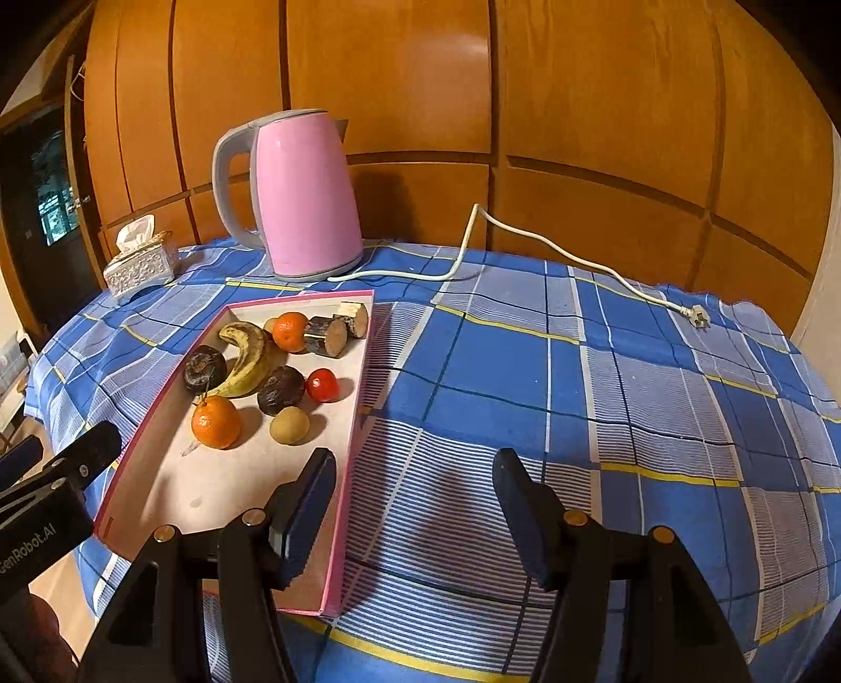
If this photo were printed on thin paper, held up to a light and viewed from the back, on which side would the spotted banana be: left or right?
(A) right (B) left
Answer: (A) right
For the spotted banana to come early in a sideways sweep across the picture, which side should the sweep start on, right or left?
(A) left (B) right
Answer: (A) left
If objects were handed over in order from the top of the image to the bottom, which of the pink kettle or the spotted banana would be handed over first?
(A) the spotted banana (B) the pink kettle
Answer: (B) the pink kettle
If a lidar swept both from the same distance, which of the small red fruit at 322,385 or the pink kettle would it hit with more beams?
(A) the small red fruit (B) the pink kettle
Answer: (B) the pink kettle
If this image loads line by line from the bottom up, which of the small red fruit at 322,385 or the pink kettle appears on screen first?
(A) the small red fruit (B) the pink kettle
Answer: (A) the small red fruit
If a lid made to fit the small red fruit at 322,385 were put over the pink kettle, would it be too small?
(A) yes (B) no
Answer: (A) yes
